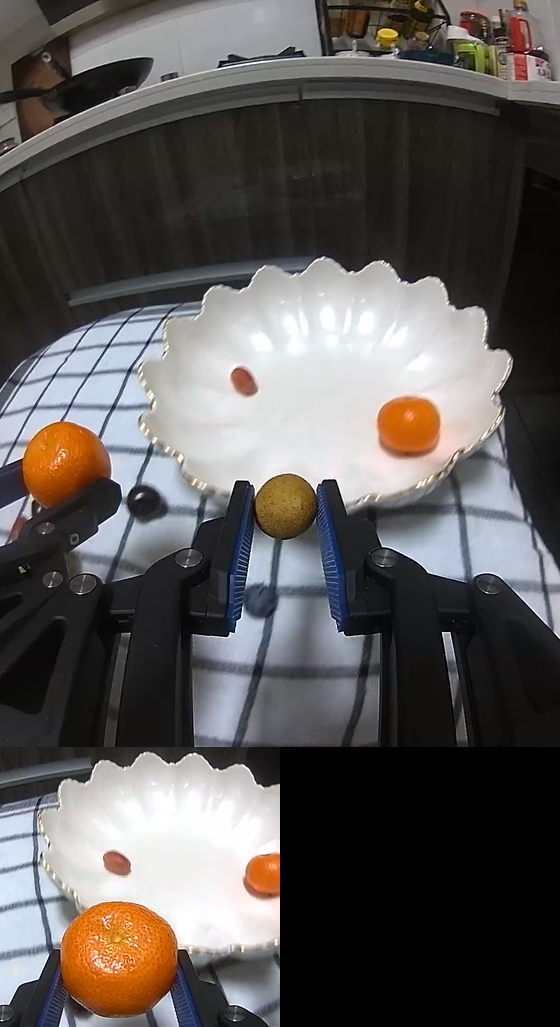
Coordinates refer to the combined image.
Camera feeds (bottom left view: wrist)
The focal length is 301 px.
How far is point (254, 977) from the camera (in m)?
0.220
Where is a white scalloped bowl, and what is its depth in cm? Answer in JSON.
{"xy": [171, 783], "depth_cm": 36.6}
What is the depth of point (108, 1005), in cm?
9.3
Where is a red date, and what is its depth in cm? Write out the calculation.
Pixel: (117, 862)
Edge pixels: (103, 856), (131, 870)
Apparent size = sqrt((131 - 103)^2 + (870 - 856)^2) = 31 px
Physical size ≈ 3.0 cm
Distance = focal length * physical size / apparent size = 301 * 3.0 / 31 = 29.1 cm
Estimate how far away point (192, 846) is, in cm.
33.3
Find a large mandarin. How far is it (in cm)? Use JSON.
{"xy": [119, 959], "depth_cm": 9.4}
